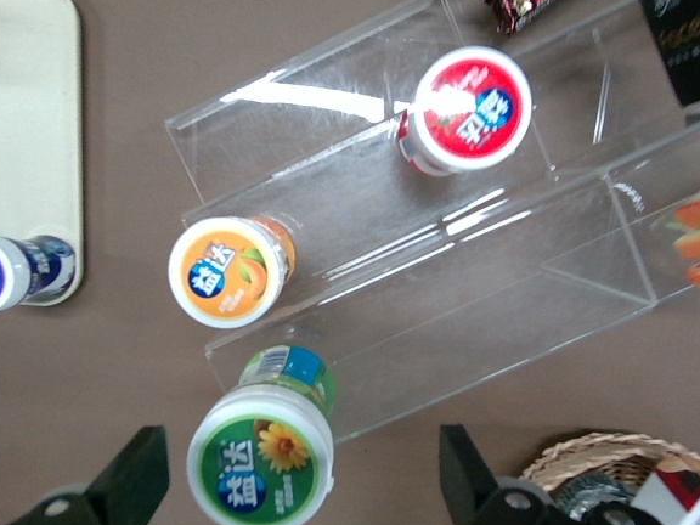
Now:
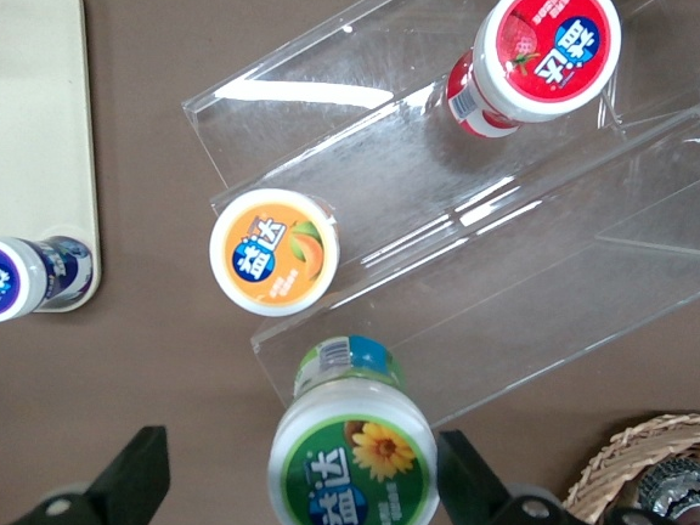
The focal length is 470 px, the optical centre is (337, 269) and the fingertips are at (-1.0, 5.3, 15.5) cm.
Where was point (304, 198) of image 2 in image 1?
[253, 227]
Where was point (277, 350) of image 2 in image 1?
[227, 356]
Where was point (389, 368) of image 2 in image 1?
[318, 379]
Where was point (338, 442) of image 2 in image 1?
[247, 435]
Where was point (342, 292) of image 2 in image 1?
[290, 307]
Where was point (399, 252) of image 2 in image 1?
[345, 274]
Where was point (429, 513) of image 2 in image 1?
[316, 504]
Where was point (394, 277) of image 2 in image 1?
[335, 298]
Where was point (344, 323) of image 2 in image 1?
[291, 335]
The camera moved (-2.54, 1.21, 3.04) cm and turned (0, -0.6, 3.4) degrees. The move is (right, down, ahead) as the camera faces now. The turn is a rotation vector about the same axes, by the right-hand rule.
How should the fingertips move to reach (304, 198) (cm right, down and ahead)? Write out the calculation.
In image 1: (253, 227)
Lens distortion: small
Corrected for the turn = (253, 227) rotated by (0, 0.6, -3.4) degrees = (256, 232)
Parallax in x = 256 - 304 = -48 px
Pixels from centre = 256 - 337 = -81 px
Depth = (focal length * move right - pixels from centre * move ahead) / parallax = (470 * (-2.54) - (-81) * 3.04) / (-48) = (-1193.8 - (-246.24)) / (-48) = -947.56 / (-48) = 19.7 cm
Right of the camera = (x - centre x) * depth / focal length = (304 - 337) * 19.7 / 470 = -1.4 cm
Down from the camera = (y - centre y) * depth / focal length = (198 - 269) * 19.7 / 470 = -3.0 cm
Offset = (right, down, depth) - fingertips = (-1.4, -3.0, 19.7) - (-1.0, 5.3, 15.5) = (-0.4, -8.3, 4.2) cm
Between the fingers? no
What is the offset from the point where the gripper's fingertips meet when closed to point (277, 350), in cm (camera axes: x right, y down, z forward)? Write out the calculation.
In image 1: (227, 356)
Lens distortion: small
Corrected for the turn = (227, 356) rotated by (0, 0.6, -3.4) degrees = (238, 362)
Parallax in x = 238 - 277 = -39 px
Pixels from centre = 238 - 337 = -99 px
Depth = (focal length * move right - pixels from centre * move ahead) / parallax = (470 * (-2.54) - (-99) * 3.04) / (-39) = (-1193.8 - (-300.96)) / (-39) = -892.84 / (-39) = 22.9 cm
Right of the camera = (x - centre x) * depth / focal length = (277 - 337) * 22.9 / 470 = -2.9 cm
Down from the camera = (y - centre y) * depth / focal length = (350 - 269) * 22.9 / 470 = 3.9 cm
Offset = (right, down, depth) - fingertips = (-2.9, 3.9, 22.9) - (-1.0, 5.3, 15.5) = (-1.9, -1.4, 7.4) cm
Between the fingers? no
